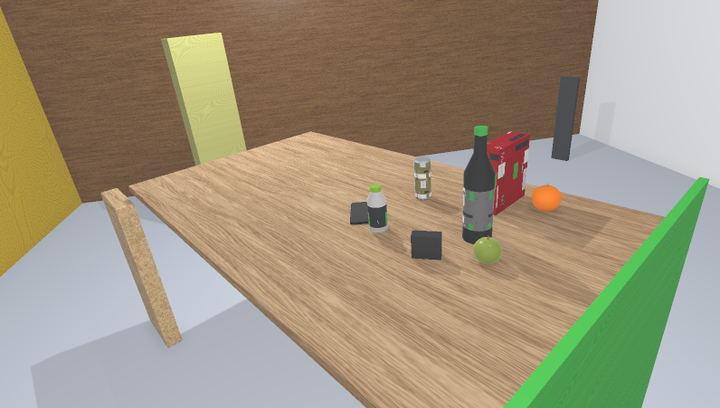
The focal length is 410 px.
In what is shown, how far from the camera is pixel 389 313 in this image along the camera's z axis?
84.7 cm

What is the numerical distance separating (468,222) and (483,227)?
40mm

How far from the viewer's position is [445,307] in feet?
2.788

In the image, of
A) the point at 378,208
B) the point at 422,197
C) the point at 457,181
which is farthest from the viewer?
the point at 457,181

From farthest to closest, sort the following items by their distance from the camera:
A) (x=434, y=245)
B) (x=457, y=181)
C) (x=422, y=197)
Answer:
(x=457, y=181), (x=422, y=197), (x=434, y=245)

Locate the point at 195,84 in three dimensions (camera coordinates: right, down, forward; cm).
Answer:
(-102.0, -74.3, 251.2)

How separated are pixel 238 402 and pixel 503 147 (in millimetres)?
1406

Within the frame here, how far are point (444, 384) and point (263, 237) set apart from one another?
0.696m

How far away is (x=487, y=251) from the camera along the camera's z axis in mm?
941

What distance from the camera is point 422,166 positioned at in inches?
50.00

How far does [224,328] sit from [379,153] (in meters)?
1.176

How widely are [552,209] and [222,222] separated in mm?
1000

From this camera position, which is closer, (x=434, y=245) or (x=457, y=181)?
(x=434, y=245)

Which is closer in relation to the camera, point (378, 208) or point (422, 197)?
point (378, 208)

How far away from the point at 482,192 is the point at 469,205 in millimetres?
50

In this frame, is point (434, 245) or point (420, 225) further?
point (420, 225)

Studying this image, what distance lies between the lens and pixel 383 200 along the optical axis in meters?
1.125

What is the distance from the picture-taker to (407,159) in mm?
1691

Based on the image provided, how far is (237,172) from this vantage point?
5.698 ft

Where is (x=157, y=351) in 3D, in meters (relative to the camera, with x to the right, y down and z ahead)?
(-0.968, 0.707, 1.942)

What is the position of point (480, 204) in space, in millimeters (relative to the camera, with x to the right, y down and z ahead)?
(299, 0, 1004)

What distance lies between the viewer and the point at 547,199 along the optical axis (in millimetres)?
1143

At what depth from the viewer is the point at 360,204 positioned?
1.322 m
